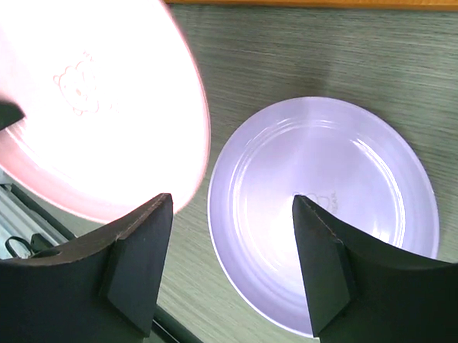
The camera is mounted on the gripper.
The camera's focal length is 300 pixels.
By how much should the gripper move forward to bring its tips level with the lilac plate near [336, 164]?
About 81 mm along the axis.
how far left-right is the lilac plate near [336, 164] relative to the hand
Should be 86 mm to the right.
